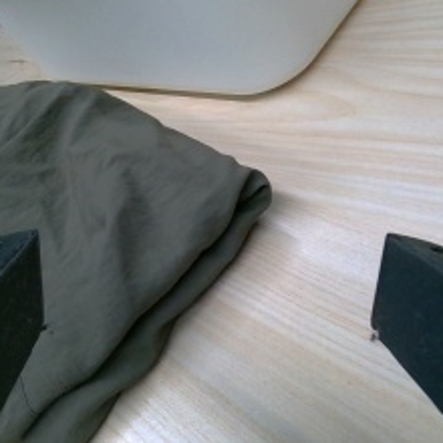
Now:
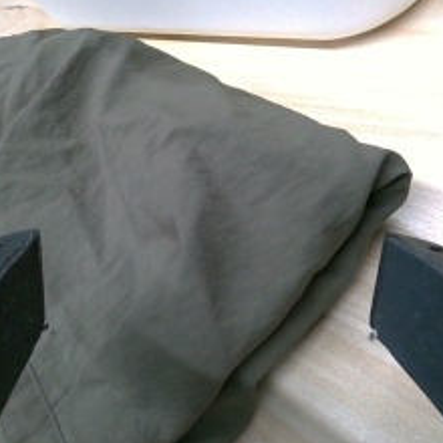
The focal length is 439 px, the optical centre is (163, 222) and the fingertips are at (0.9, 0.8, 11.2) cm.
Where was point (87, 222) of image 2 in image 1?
[52, 225]
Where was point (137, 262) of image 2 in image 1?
[84, 251]
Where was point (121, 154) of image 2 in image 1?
[80, 174]
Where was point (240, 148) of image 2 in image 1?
[158, 167]
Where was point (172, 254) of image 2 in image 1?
[102, 239]
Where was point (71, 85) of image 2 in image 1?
[49, 124]
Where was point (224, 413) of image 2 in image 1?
[135, 353]
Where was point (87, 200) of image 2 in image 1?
[54, 209]
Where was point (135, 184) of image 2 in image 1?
[86, 194]
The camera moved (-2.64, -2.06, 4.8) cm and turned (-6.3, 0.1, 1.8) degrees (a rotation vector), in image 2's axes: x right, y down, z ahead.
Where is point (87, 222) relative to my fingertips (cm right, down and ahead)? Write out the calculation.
Same point in image 1: (52, 225)
Lens distortion: small
Without the rotation = (52, 225) rotated by (6.3, -0.1, -1.8) degrees = (50, 180)
Disparity in y = 180 − 222 = -42 px
Pixels from centre = 180 − 222 = -42 px
Depth = (focal length × move down − pixels from centre × move ahead) / disparity = (439 × (-2.06) − (-42) × 4.8) / (-42) = (-904.34 − (-201.6)) / (-42) = -702.74 / (-42) = 16.7 cm
Right of the camera = (x − centre x) × depth / focal length = (87 − 163) × 16.7 / 439 = -2.9 cm
Down from the camera = (y − centre y) × depth / focal length = (222 − 222) × 16.7 / 439 = 0.0 cm
Offset = (right, down, depth) − fingertips = (-2.9, 0.0, 16.7) − (0.9, 0.8, 11.2) = (-3.8, -0.8, 5.5) cm
Between the fingers? no
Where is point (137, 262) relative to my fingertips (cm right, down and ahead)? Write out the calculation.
Same point in image 1: (84, 251)
Lens distortion: small
Without the rotation = (84, 251) rotated by (6.3, -0.1, -1.8) degrees = (84, 205)
Disparity in y = 205 − 262 = -57 px
Pixels from centre = 205 − 222 = -17 px
Depth = (focal length × move down − pixels from centre × move ahead) / disparity = (439 × (-2.06) − (-17) × 4.8) / (-57) = (-904.34 − (-81.6)) / (-57) = -822.74 / (-57) = 14.4 cm
Right of the camera = (x − centre x) × depth / focal length = (137 − 163) × 14.4 / 439 = -0.9 cm
Down from the camera = (y − centre y) × depth / focal length = (262 − 222) × 14.4 / 439 = 1.3 cm
Offset = (right, down, depth) − fingertips = (-0.9, 1.3, 14.4) − (0.9, 0.8, 11.2) = (-1.8, 0.5, 3.2) cm
Between the fingers? no
